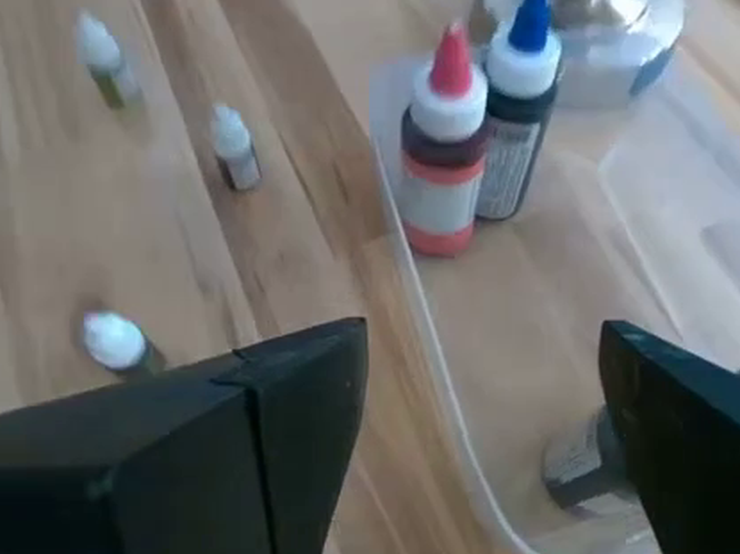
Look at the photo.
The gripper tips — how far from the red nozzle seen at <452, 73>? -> 126 mm
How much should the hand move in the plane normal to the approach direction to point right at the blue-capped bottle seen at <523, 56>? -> 21 mm right / 45 mm up
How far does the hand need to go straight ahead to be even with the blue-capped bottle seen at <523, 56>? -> 135 mm
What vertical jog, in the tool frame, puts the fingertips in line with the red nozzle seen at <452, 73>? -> 39 mm up
